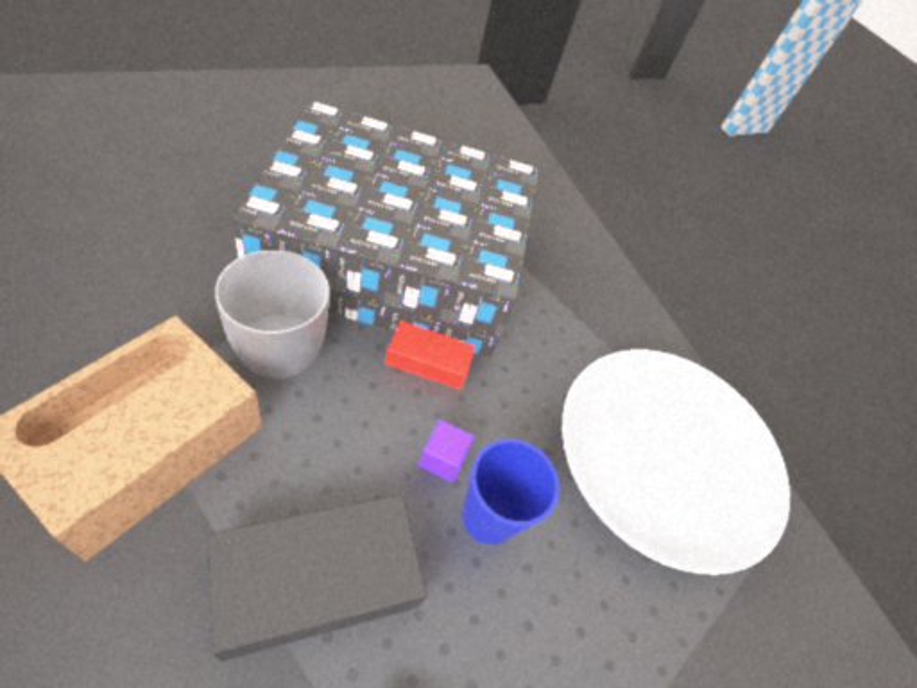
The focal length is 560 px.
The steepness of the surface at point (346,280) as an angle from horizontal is 90 degrees.
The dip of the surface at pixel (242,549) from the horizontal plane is 0 degrees.
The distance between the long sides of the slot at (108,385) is 0.03 meters.
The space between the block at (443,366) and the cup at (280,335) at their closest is 0.06 meters.
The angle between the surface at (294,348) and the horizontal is 87 degrees.
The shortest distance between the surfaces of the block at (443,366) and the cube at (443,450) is 0.05 meters.
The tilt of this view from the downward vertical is 37 degrees.
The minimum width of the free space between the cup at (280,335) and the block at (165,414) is 0.02 meters.
